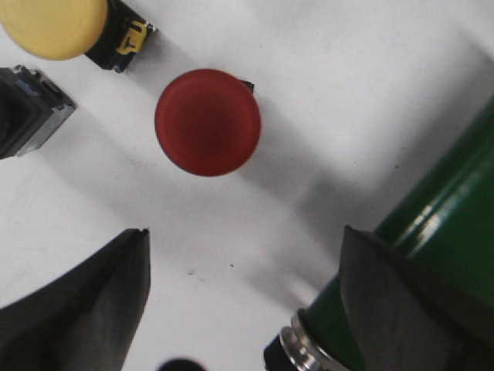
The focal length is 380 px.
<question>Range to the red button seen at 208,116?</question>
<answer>13.4 centimeters.</answer>
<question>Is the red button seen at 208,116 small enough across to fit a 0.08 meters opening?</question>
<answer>Yes.</answer>
